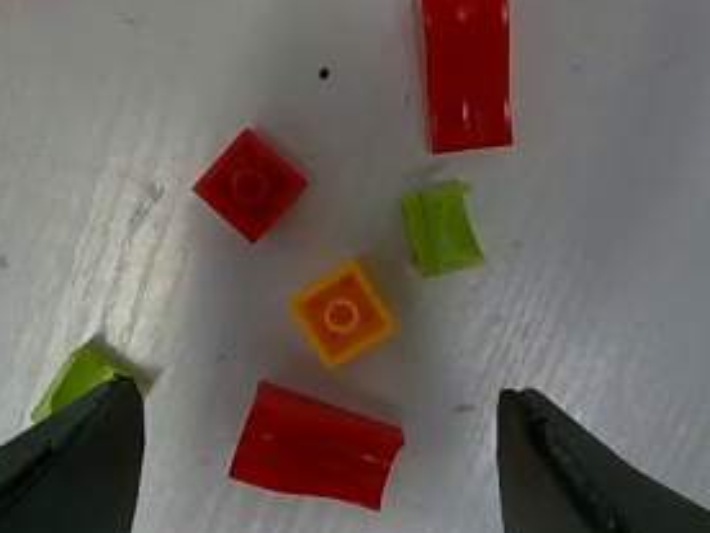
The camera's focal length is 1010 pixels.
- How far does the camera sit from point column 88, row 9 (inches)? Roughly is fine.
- 8 in or so.
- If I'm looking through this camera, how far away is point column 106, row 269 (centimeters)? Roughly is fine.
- Depth: 21 cm.
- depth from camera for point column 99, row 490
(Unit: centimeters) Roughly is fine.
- Maybe 13 cm.
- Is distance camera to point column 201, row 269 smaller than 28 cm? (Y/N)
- Y
